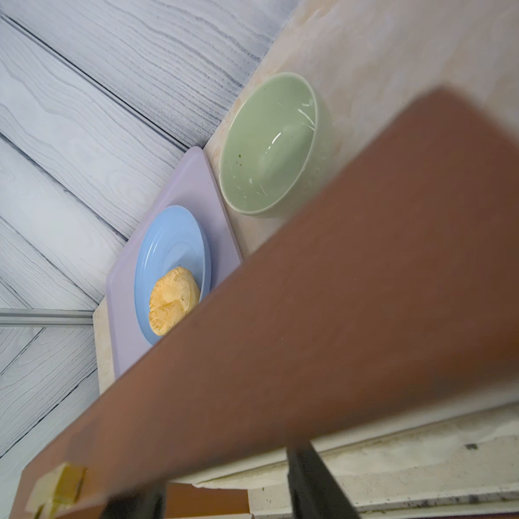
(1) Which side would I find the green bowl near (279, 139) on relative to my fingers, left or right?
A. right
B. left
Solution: A. right
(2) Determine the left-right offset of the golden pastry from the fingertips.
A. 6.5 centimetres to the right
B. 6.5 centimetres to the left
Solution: B. 6.5 centimetres to the left
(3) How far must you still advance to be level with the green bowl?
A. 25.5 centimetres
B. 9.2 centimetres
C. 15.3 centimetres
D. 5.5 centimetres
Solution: A. 25.5 centimetres
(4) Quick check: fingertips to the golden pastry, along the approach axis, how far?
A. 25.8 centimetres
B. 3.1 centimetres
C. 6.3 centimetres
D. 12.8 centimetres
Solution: A. 25.8 centimetres
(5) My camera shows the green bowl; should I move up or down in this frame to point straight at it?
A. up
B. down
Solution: A. up
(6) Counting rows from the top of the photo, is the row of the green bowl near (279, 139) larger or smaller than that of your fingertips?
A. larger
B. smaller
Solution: B. smaller
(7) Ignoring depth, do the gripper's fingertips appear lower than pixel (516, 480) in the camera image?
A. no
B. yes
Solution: A. no
